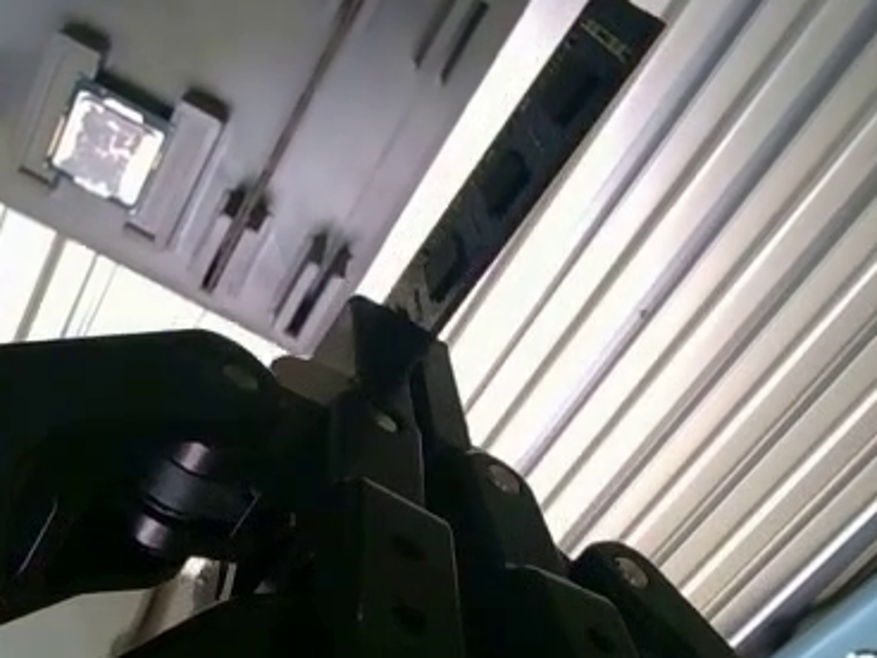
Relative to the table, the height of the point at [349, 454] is 24.7 cm.
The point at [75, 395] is 25.9 cm above the table.
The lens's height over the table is 34.1 cm.
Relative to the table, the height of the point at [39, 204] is 0.0 cm.
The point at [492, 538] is 25.2 cm above the table.
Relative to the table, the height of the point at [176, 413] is 25.5 cm.
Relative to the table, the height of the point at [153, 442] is 25.6 cm.
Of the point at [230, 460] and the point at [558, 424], the point at [230, 460] is higher.
